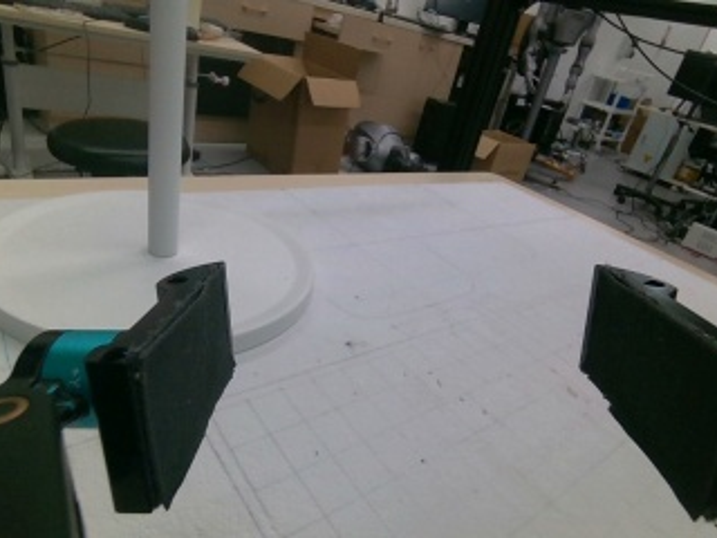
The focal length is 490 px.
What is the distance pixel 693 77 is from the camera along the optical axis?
3345mm

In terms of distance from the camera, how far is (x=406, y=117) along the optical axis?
3304mm

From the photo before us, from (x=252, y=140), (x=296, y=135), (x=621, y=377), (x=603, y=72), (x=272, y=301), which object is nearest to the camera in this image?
(x=621, y=377)

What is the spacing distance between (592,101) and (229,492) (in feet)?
16.899

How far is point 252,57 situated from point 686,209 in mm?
3122

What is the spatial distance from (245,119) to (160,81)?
2.627 metres

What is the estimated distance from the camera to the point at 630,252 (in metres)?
0.591

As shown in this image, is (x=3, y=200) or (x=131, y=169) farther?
(x=131, y=169)

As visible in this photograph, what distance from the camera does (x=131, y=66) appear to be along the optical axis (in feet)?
6.675

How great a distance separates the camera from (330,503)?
0.204m

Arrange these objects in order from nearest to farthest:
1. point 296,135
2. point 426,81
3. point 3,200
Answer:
1. point 3,200
2. point 296,135
3. point 426,81

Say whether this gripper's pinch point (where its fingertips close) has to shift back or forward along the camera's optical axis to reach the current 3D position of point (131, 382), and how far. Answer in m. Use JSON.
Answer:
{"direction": "back", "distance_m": 0.051}

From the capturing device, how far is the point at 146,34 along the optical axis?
1.393m

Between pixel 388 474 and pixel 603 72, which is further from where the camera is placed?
pixel 603 72

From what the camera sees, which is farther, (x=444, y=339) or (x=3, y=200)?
(x=3, y=200)

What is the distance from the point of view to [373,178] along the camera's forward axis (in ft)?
2.034

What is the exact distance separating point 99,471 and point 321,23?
2863 millimetres

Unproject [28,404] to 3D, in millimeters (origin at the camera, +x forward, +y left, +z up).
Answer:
(60, 41, -17)

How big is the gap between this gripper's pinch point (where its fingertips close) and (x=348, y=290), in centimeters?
25.0

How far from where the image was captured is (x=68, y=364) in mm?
73

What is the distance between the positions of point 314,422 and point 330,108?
7.302ft

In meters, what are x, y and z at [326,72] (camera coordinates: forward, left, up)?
(2.546, 0.170, 1.028)

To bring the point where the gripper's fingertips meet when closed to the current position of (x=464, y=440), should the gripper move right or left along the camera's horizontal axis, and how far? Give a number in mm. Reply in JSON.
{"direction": "right", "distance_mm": 45}

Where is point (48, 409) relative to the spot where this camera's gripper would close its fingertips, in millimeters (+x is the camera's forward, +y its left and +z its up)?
(-55, 48, -10)

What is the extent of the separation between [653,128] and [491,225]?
3.872 m

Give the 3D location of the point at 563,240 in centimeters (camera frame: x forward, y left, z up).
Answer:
(57.3, -24.3, 3.3)

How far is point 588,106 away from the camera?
177.20 inches
